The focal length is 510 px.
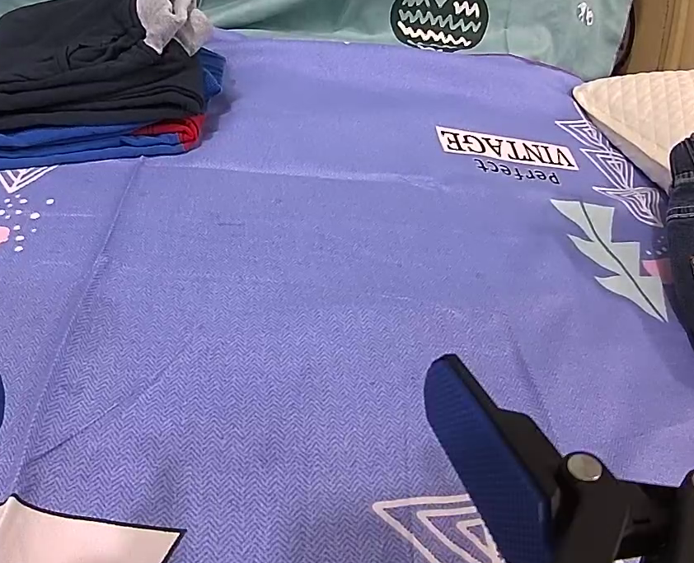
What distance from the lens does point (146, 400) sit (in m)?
0.22

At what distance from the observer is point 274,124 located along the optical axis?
0.44m

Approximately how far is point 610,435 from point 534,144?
1.188 ft

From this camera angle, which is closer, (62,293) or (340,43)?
(62,293)

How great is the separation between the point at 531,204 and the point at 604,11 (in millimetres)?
494

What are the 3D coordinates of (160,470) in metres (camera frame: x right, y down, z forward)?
(-0.073, 0.081, 0.190)

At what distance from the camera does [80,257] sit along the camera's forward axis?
0.28 meters

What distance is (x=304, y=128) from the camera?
1.462 ft

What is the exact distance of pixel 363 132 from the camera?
1.503 feet

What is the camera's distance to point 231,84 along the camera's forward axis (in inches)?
18.74

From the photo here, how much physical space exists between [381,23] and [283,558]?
655 millimetres

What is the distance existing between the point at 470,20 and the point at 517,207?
1.243 ft

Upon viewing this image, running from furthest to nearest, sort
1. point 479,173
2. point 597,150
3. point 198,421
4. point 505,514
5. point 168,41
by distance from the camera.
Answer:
point 597,150
point 479,173
point 168,41
point 198,421
point 505,514

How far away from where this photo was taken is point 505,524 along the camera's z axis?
0.08m

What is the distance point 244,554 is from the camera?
0.17 m

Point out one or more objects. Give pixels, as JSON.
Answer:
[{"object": "white quilted pillow", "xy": [663, 110]}]

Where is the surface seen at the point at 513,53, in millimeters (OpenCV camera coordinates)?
(265, -322, 673)

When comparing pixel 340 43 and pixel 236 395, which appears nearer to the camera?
pixel 236 395
